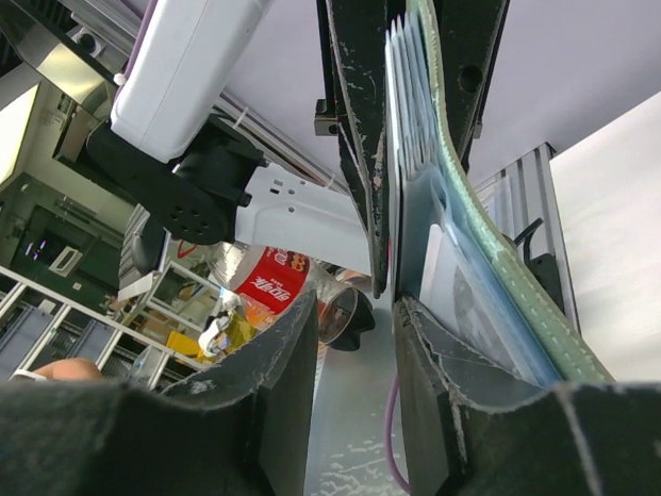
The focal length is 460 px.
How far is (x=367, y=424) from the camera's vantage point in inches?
24.50

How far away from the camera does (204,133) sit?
402 millimetres

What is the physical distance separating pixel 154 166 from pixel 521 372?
33.5 cm

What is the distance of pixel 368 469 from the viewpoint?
0.570 meters

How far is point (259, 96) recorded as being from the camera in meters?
0.699

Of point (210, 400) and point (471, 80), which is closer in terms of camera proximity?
point (210, 400)

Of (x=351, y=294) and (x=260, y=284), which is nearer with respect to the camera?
(x=260, y=284)

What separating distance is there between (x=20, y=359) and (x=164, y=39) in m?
3.457

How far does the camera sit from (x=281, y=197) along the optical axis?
392 millimetres

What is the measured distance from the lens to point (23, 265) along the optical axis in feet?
14.598

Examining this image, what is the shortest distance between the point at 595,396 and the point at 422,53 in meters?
0.108

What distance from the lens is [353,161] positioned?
0.203 metres

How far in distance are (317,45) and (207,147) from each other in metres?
0.298

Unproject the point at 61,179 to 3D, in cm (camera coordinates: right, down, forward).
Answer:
(-271.5, -69.5, 480.6)

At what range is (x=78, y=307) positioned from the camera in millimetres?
3326

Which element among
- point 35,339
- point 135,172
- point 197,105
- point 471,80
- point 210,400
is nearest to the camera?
point 210,400

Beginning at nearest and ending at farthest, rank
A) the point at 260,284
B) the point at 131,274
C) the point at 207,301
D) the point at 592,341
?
the point at 592,341
the point at 260,284
the point at 131,274
the point at 207,301

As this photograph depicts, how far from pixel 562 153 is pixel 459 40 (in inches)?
20.71

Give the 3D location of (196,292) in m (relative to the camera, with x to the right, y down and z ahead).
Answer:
(-1.289, 0.428, 4.540)

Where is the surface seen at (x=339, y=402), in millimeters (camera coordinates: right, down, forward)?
(14, 239, 709)

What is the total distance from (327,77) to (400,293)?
10.8 cm

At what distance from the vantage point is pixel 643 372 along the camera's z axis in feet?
1.197
